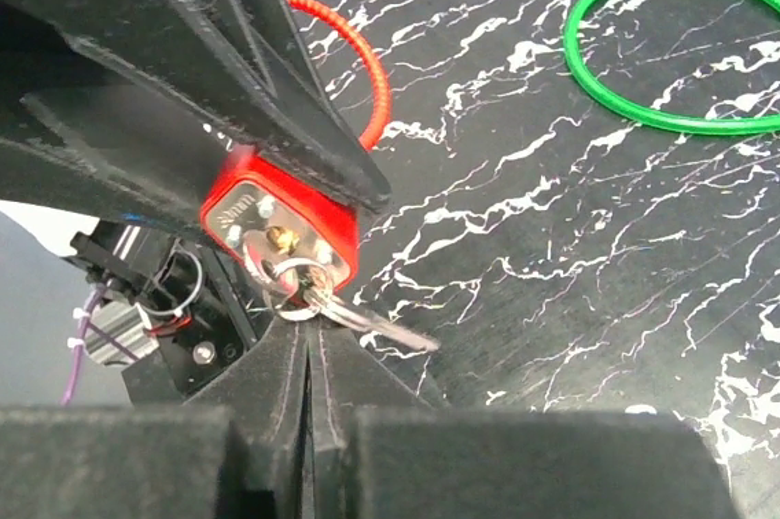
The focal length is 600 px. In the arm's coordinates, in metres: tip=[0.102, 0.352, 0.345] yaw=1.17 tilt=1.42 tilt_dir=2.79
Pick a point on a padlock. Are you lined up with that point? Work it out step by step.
Padlock: at (273, 220)
Spot straight below the gripper: (309, 306)
Gap right in the image ≈ 0.004 m
Gap up in the image ≈ 0.003 m
Image right, in the arm's axes = (cos(yaw), sin(yaw)) = (cos(1.17), sin(1.17)) = (0.390, 0.921)
Image up, in the arm's axes = (-sin(yaw), cos(yaw)) = (-0.921, 0.390)
Move = gap right · image right + gap up · image up = 0.004 · (0.390, 0.921) + 0.003 · (-0.921, 0.390) = (-0.001, 0.005) m
Target = tip + move = (0.102, 0.352) + (-0.001, 0.005) = (0.101, 0.357) m
Length of the move = √((-0.001)² + 0.005²) = 0.005 m
Lined up (within 0.02 m)? 0.005 < 0.02, so yes
